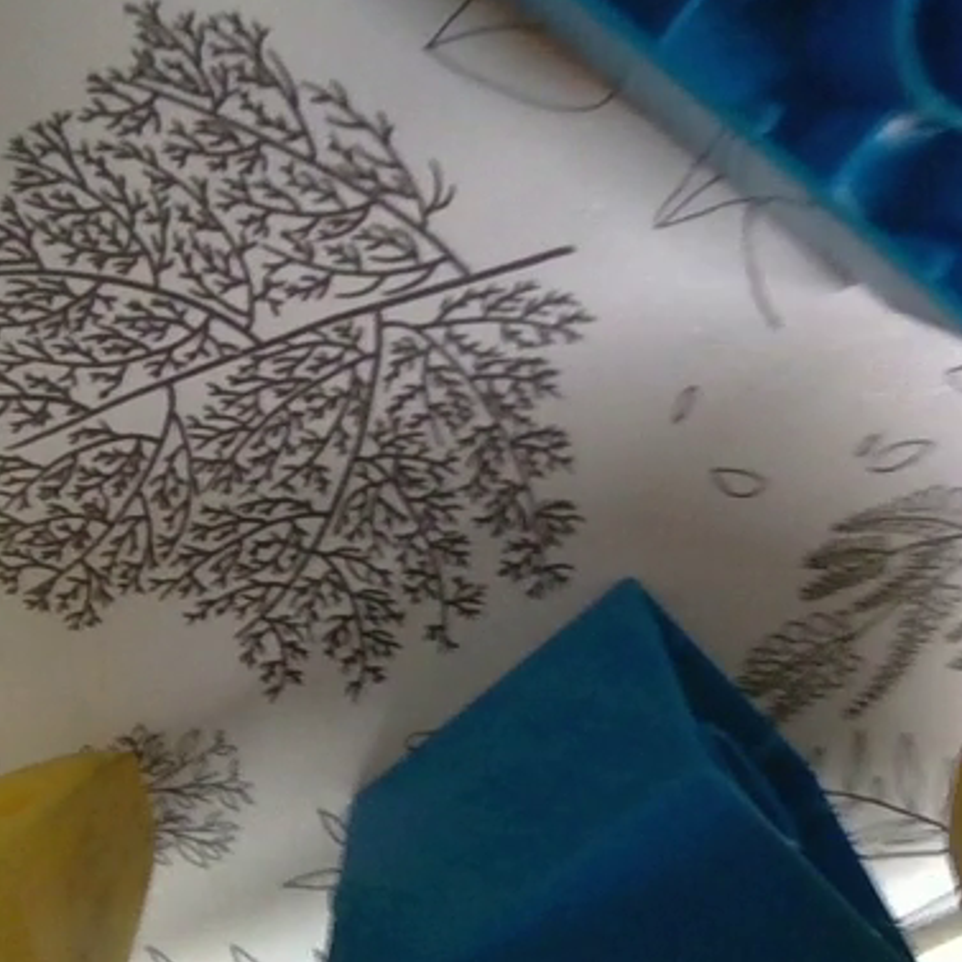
Q1. Suppose the upturned blue brick near (x=904, y=21) leans over sideways onto the loose blue lego near (x=598, y=835). Which side of the upturned blue brick near (x=904, y=21) should be propped, left or right, camera's view?
A1. left

Q2. Sweeping the gripper from the image's right edge toward its left edge, which object does it meet first, the upturned blue brick near (x=904, y=21) or the loose blue lego near (x=598, y=835)?
A2. the upturned blue brick

